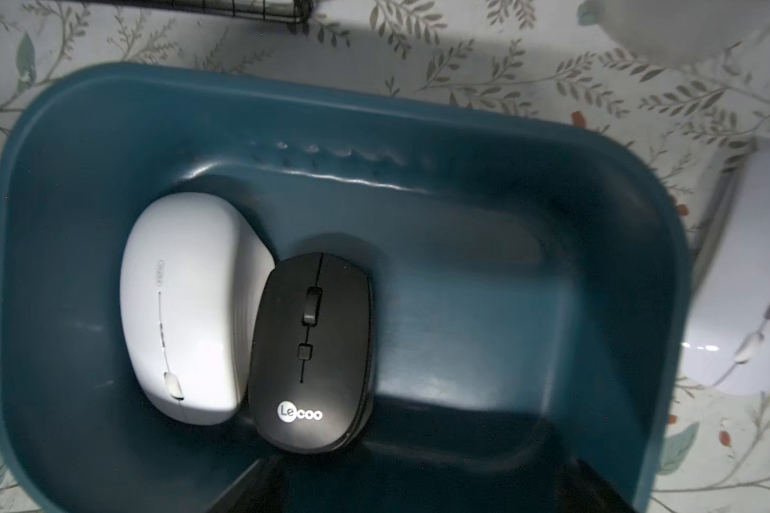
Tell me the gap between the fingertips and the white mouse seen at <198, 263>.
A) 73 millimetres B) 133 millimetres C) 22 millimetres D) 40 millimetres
B)
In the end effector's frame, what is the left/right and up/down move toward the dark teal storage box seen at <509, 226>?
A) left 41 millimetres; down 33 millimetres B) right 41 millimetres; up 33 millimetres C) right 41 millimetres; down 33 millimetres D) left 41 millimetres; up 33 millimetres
B)
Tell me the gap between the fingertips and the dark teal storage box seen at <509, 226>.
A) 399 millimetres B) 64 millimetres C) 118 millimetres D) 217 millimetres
C)
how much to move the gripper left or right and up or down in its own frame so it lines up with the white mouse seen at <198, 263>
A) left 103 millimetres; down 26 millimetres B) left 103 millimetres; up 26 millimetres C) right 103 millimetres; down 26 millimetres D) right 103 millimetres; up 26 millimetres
B)
